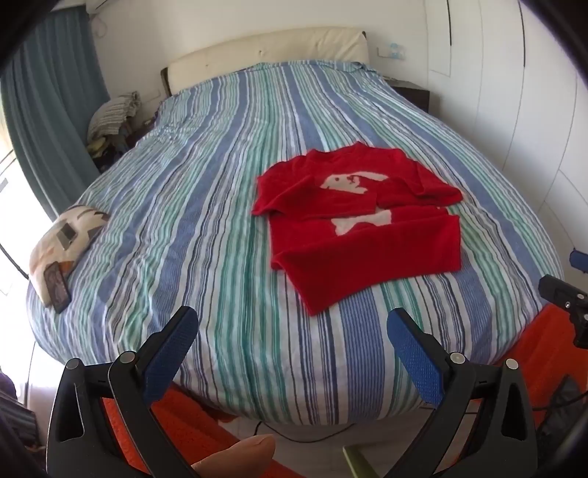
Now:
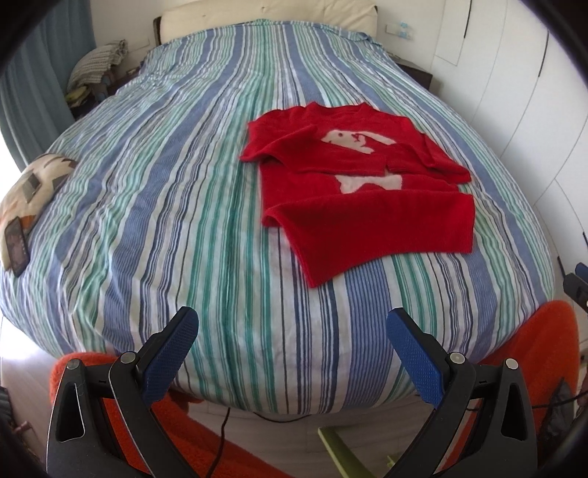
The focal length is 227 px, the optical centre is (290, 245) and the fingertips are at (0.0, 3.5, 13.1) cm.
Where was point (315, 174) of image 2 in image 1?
[314, 220]
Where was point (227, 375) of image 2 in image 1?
[247, 388]
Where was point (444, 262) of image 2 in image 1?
[432, 283]
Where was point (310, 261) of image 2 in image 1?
[309, 296]
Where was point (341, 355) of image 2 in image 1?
[338, 368]
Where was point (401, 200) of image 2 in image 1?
[389, 233]
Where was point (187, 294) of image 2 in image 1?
[215, 326]
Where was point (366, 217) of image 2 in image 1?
[355, 253]
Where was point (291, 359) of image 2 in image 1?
[297, 373]
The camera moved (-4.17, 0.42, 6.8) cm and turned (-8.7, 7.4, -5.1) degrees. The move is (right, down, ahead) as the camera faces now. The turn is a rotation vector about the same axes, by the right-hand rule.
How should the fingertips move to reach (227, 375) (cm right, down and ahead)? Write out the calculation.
Same point in image 1: (247, 388)
Lens distortion: too large to triangulate
Estimated depth ≈ 22.4 cm
Right of the camera ≈ -7.2 cm
Down from the camera ≈ 15.0 cm
Offset = (right, down, depth) - fingertips = (-7.2, 15.0, 22.4) - (0.0, 3.5, 13.1) = (-7.2, 11.5, 9.3) cm
If I closed now, would that point be between the fingertips? no
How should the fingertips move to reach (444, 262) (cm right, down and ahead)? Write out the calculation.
Same point in image 1: (432, 283)
Lens distortion: too large to triangulate
Estimated depth ≈ 27.2 cm
Right of the camera ≈ 22.2 cm
Down from the camera ≈ 2.5 cm
Offset = (right, down, depth) - fingertips = (22.2, 2.5, 27.2) - (0.0, 3.5, 13.1) = (22.2, -1.0, 14.1) cm
If I closed now, would that point be between the fingertips? no
